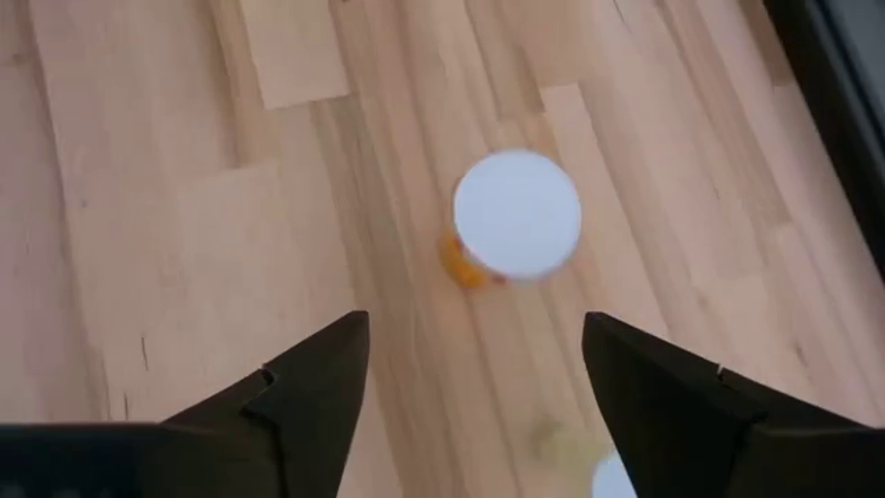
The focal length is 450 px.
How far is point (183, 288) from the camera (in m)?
0.200
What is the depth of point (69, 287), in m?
0.194
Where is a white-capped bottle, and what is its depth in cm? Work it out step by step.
Position in the image: (515, 219)
Endpoints: (517, 150), (517, 280)
Apparent span = 280 - 150 = 130 px
True span: about 4.6 cm
Distance = focal length * true span / apparent span = 450 * 4.6 / 130 = 15.9 cm
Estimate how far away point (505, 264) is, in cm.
15.1
